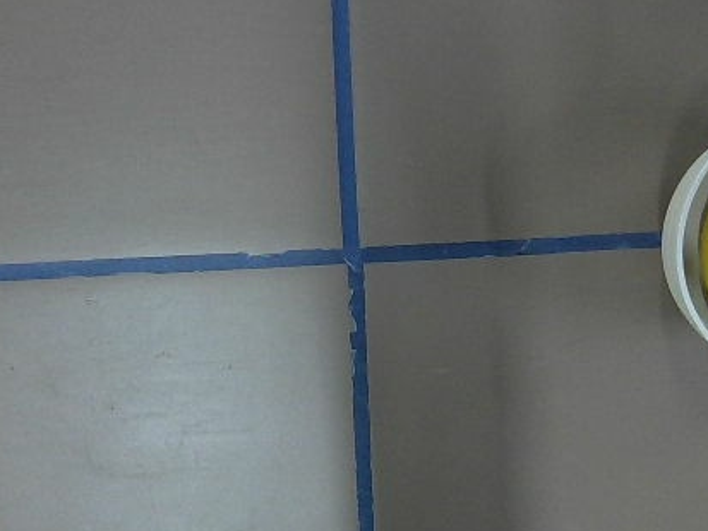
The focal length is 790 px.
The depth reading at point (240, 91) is 467 mm.
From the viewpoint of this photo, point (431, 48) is 470 mm away.
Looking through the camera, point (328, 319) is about 483 mm away.
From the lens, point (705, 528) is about 507 mm away.
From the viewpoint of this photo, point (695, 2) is 474 mm away.
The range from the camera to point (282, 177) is 473 mm.
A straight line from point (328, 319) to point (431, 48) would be 171 mm long.
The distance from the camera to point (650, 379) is 496 mm.
